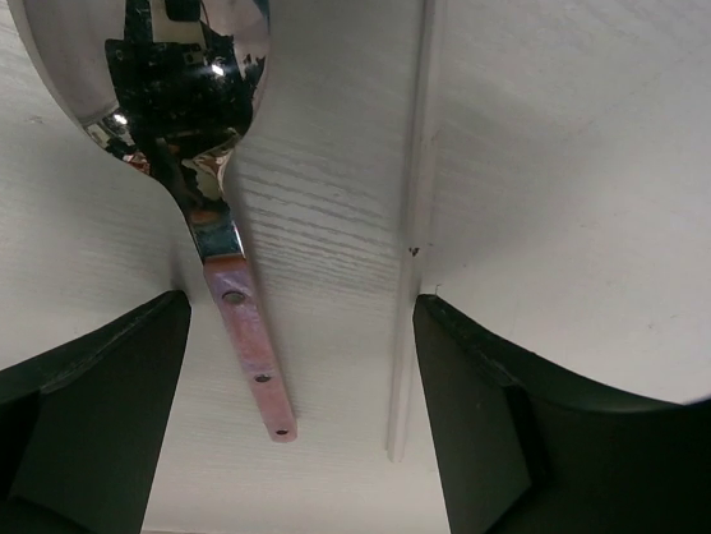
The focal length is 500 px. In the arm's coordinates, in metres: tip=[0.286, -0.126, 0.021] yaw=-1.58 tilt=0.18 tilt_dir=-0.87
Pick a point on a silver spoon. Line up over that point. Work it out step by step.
Silver spoon: at (148, 21)
Spot straight below the gripper: (297, 290)
Gap right in the picture ≈ -0.025 m
Gap up in the picture ≈ 0.084 m
Picture right, in the arm's axes = (cos(yaw), sin(yaw)) = (cos(-1.58), sin(-1.58)) = (-0.009, -1.000)
Picture up, in the arm's axes = (-sin(yaw), cos(yaw)) = (1.000, -0.009)
Move = gap right × picture right + gap up × picture up = -0.025 × (-0.009, -1.000) + 0.084 × (1.000, -0.009) = (0.084, 0.024) m
Goal = tip + move = (0.286, -0.126) + (0.084, 0.024) = (0.370, -0.102) m
Length of the move = √(0.084² + 0.024²) = 0.087 m
Lined up to begin with (within 0.02 m)? 0.087 ≥ 0.02, so no
